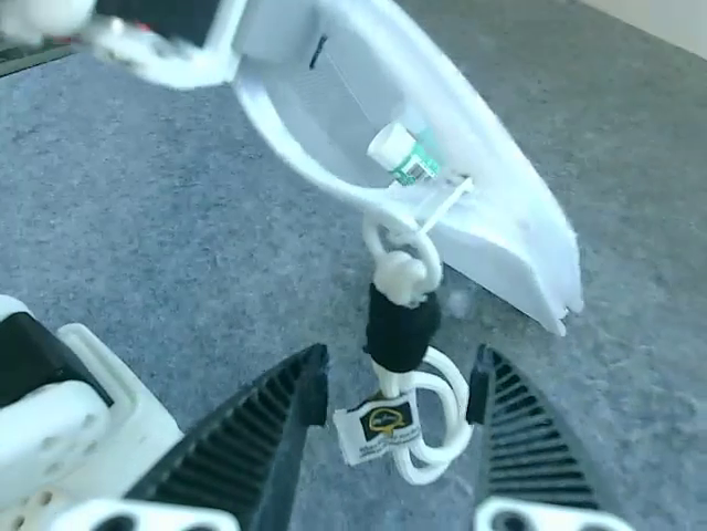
farther one between pixel 620,346 and pixel 568,454 - Pixel 620,346.
viewer distance to pixel 193,509 - 7.9 centimetres.
pixel 165,187 compared to pixel 465,351, nearer - Pixel 465,351.
distance from pixel 620,346 to pixel 217,288 - 24.1 centimetres.
distance to pixel 141,121 minus distance to pixel 217,288 - 13.3 centimetres.
pixel 568,454 / pixel 465,351 distance - 18.9 centimetres.
distance between pixel 141,121 and pixel 193,509 - 44.4 centimetres.
